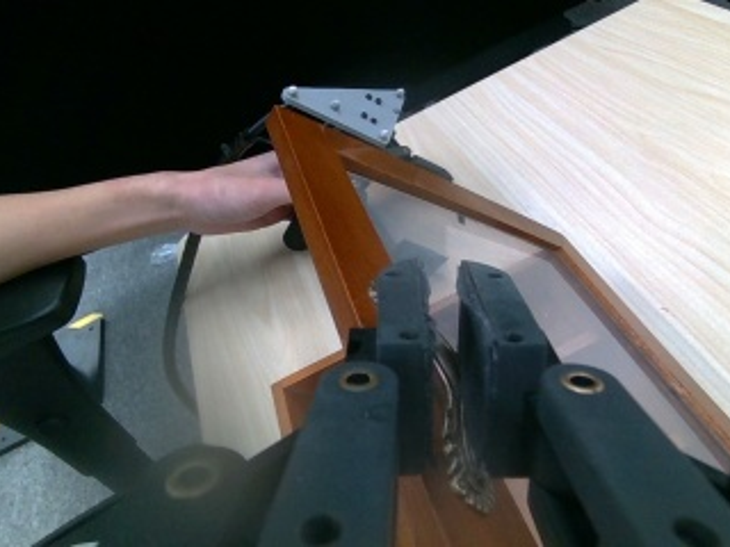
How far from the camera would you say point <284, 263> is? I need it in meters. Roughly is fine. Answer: Maybe 0.45 m.
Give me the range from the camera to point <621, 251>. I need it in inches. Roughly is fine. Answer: That's 14 in.
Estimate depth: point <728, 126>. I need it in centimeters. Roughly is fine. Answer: Looks like 38 cm.
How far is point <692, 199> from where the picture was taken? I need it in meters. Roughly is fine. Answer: The camera is 0.35 m from point <692, 199>.
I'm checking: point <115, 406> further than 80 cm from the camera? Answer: Yes
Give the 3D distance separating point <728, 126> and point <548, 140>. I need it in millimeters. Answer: I get 140 mm.
